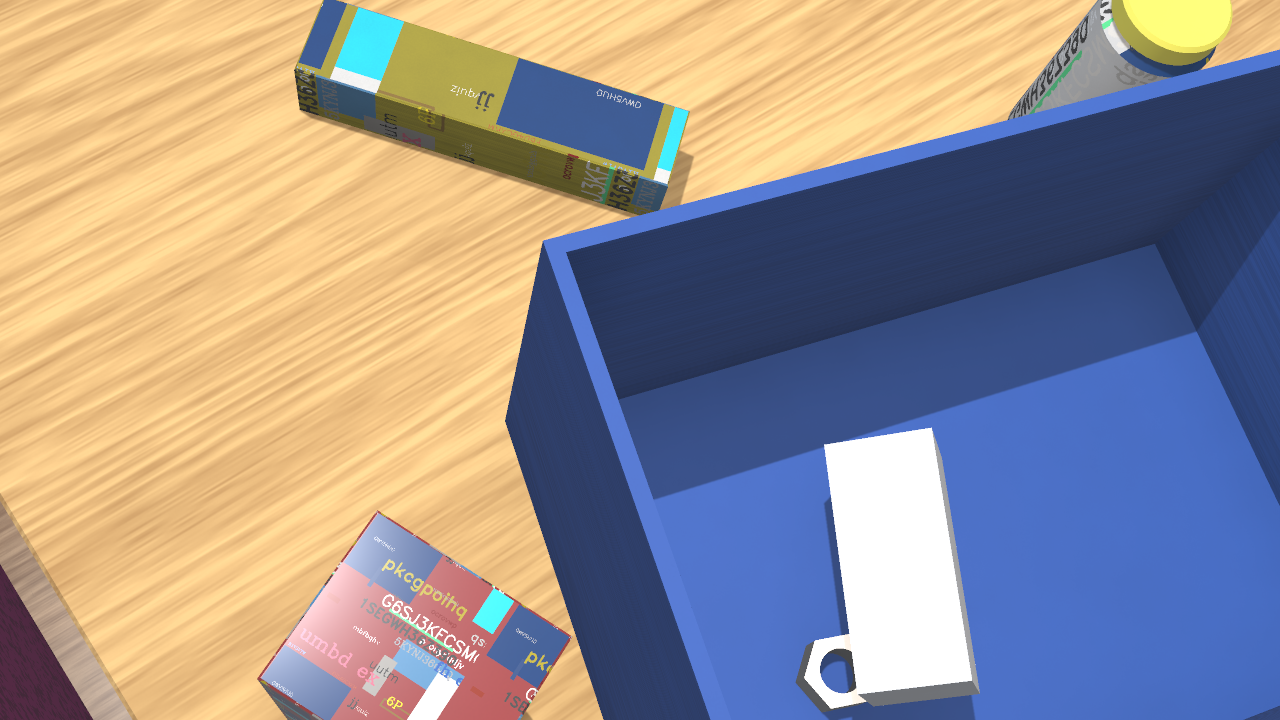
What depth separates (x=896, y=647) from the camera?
0.640 meters

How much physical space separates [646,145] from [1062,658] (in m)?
0.328

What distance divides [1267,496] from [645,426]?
33.1 cm

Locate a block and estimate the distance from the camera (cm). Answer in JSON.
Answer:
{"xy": [900, 569], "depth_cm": 65.0}

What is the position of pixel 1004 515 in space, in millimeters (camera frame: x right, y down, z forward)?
(185, 79, 747)

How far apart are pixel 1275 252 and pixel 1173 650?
0.204 m

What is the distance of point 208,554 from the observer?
68.5 centimetres

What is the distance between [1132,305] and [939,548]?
0.231 metres

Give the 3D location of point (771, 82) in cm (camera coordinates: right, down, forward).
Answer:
(7.3, -15.4, 81.5)

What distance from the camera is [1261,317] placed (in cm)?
74.4

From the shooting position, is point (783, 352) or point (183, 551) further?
point (783, 352)

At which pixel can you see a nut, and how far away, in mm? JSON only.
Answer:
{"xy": [815, 681], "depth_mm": 687}

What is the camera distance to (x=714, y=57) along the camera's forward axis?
2.673ft

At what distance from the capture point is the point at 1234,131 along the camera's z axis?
662 millimetres

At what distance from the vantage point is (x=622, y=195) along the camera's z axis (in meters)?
0.759

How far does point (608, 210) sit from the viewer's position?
774 millimetres

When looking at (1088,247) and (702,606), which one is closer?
(702,606)

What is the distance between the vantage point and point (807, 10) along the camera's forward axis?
834mm

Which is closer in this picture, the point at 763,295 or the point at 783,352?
the point at 763,295
